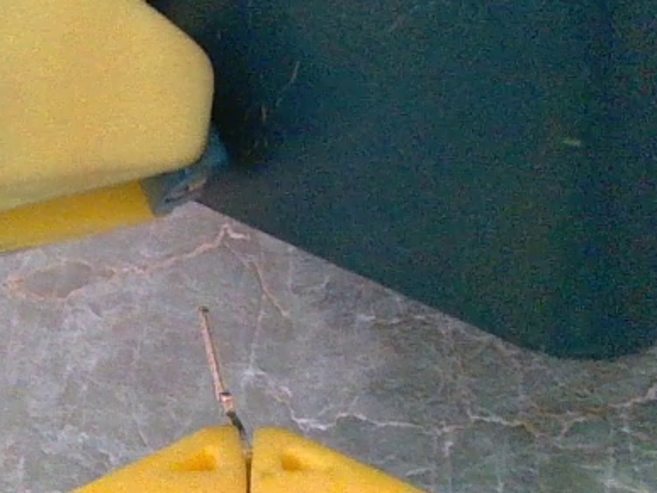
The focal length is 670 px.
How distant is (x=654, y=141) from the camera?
0.065m

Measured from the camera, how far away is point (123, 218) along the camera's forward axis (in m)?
0.102

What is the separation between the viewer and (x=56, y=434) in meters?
0.228

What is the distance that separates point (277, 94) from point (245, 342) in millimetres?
122

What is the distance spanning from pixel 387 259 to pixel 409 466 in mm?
86

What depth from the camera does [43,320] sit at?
26.1cm

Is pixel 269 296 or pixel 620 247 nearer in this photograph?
pixel 620 247

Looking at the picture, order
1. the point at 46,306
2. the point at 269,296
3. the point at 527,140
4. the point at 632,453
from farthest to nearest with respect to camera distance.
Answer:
the point at 46,306
the point at 269,296
the point at 632,453
the point at 527,140

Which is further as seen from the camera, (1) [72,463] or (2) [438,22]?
(1) [72,463]

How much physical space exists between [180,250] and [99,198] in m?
0.136

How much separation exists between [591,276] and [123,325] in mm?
192

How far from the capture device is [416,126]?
76 mm

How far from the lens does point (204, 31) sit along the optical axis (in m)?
0.096

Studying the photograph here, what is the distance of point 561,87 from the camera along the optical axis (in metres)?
0.062

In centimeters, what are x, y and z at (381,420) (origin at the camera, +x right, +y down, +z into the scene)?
(1.2, 4.3, 16.8)

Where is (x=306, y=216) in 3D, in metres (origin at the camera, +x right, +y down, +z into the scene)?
(-0.004, -0.005, 0.099)

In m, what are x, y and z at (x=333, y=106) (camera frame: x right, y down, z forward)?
(0.000, -0.018, 0.084)

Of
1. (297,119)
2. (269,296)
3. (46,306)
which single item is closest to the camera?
(297,119)

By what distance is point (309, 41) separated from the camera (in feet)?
0.267

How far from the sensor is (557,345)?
0.077 m

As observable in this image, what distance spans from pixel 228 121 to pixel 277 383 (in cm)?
10.4

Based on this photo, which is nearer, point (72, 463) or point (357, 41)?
point (357, 41)

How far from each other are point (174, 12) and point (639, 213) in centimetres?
7.0
